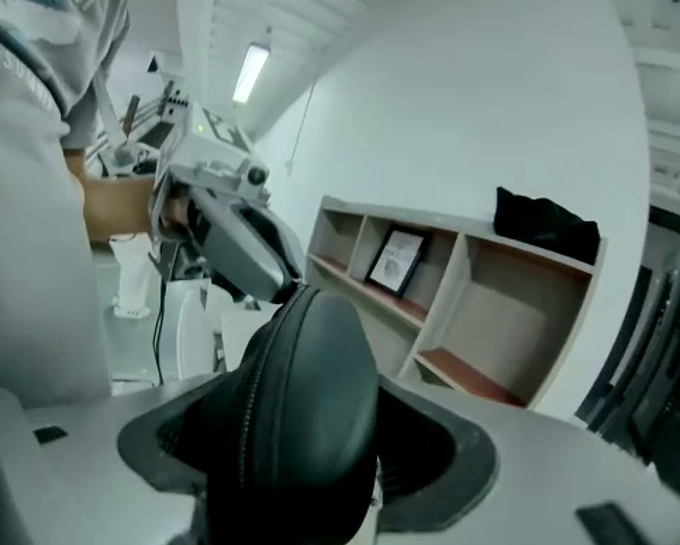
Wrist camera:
Can you tell how far the surface at (265, 90) is from the camera?
2.256 meters
Please determine whether the surface at (483, 395) is closer to the camera than the surface at (461, 295). Write 1 for yes and 0 for no.
1
Depth estimate for the surface at (423, 133), please.
0.666 meters
What distance separates the surface at (407, 100) from the camera?
0.725 meters
For this image, determine the depth of the surface at (486, 371).
0.440 meters
